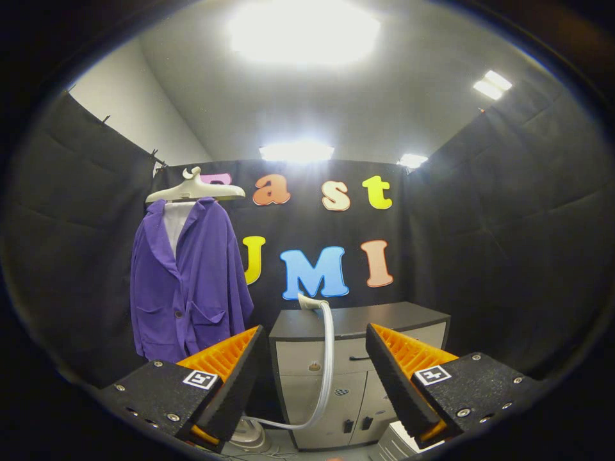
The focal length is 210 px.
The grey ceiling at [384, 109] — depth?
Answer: approx. 214.5 cm
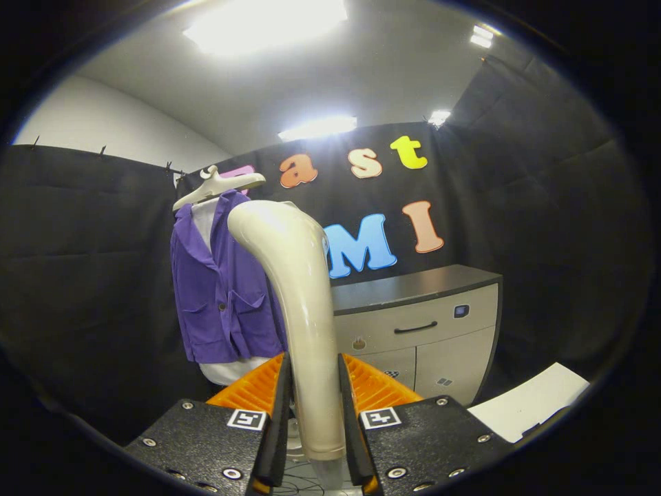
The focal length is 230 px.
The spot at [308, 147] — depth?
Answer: approx. 126.6 cm
